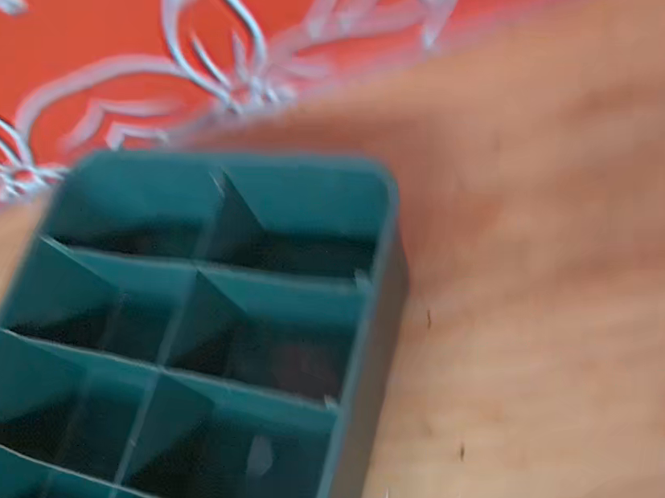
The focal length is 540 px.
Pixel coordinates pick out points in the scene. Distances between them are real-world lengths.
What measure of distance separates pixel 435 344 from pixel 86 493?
25.2 centimetres

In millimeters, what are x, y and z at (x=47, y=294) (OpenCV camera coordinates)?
(-188, 29, 357)

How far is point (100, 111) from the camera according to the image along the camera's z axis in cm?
47.7

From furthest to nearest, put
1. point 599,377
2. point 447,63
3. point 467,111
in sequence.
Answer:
point 447,63
point 467,111
point 599,377

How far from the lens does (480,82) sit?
0.403 metres

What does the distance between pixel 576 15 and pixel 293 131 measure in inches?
8.67

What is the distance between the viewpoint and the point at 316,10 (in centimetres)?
42.5

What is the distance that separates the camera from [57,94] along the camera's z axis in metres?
0.458

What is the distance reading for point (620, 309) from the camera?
0.300 meters

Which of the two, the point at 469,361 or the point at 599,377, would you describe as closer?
the point at 599,377

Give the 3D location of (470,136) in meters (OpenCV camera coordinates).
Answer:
(0.096, -0.072, 0.384)

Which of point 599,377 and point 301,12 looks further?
point 301,12

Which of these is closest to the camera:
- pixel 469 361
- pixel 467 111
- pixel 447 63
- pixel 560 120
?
pixel 469 361

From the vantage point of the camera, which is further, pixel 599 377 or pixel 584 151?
pixel 584 151

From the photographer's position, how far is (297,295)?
304 mm

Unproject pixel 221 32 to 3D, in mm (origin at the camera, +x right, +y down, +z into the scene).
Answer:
(-85, -153, 431)

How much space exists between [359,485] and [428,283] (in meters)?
0.124

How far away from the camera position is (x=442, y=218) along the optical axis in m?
0.362

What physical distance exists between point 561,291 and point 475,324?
5.2cm

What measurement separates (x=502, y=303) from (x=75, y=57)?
36.1 cm

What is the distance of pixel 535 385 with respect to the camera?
295 mm

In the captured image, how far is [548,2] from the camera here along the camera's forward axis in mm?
418

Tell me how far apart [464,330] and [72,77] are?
357 mm
